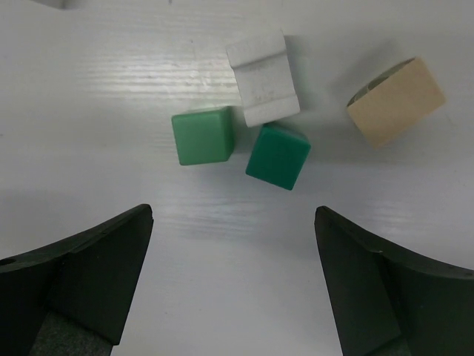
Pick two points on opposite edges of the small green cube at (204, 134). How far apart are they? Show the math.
Actual size ~ 2.9 cm
Edges: (201, 112), (208, 162)
Size in the image = sqrt((208 - 201)**2 + (162 - 112)**2) = 50 px
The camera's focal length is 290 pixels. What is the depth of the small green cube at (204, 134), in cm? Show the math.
Distance from the camera = focal length * actual size / size in the image = 290 * 2.9 / 50 = 16.8 cm
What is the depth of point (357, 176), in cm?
19.3
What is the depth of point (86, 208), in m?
0.221
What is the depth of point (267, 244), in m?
0.215
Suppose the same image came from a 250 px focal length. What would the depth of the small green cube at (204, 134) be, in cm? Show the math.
Distance from the camera = focal length * actual size / size in the image = 250 * 2.9 / 50 = 14.5 cm
